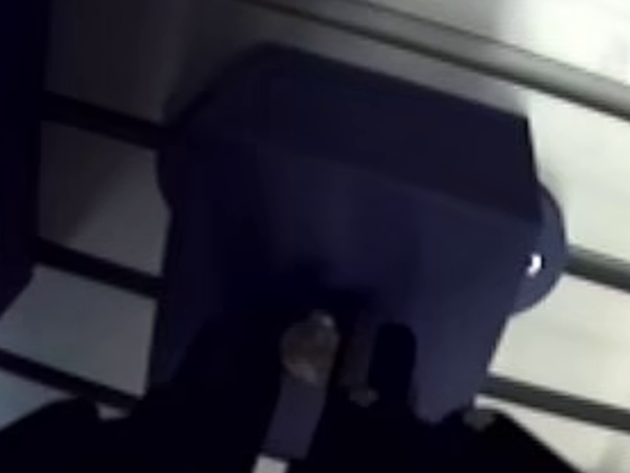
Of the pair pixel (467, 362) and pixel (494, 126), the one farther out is pixel (494, 126).
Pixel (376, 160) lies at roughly 6.9 in from the camera.
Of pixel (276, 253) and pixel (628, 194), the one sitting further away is pixel (628, 194).
